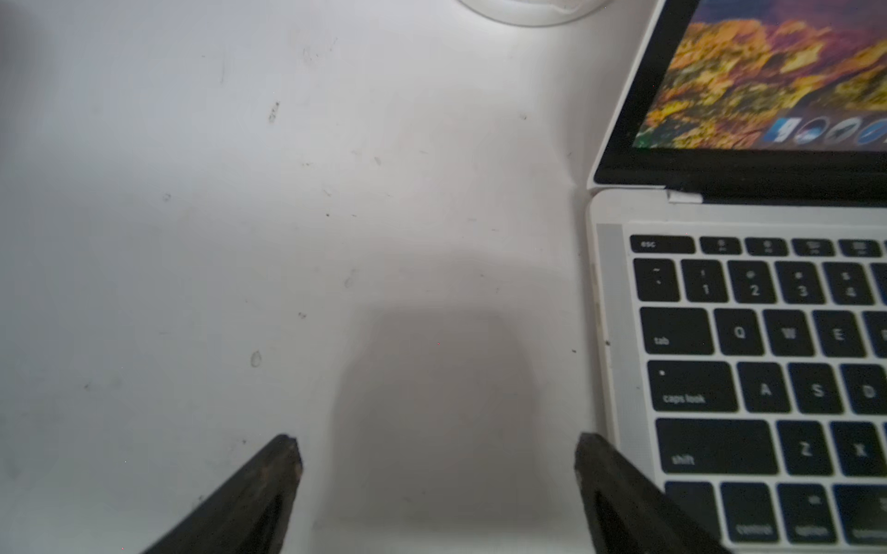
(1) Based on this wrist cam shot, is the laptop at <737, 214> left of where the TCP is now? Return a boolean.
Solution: false
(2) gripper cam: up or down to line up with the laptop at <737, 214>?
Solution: In the camera picture, the vertical way to aim at the laptop at <737, 214> is up.
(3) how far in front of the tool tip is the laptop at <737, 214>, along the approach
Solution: In the gripper's forward direction, the gap from the tips to the laptop at <737, 214> measures 7.3 cm.
